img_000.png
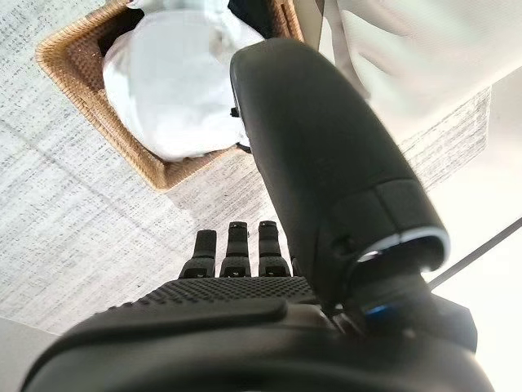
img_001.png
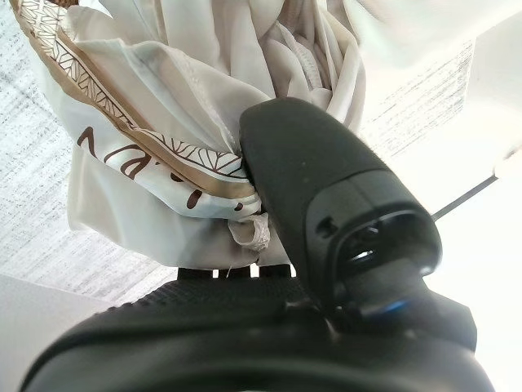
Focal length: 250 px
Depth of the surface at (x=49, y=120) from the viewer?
about 73.7 cm

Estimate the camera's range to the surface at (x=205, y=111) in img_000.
about 48.7 cm

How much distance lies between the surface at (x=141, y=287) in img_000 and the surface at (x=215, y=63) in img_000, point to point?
about 110.2 cm

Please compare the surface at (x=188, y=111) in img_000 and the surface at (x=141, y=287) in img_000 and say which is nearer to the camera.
the surface at (x=188, y=111) in img_000

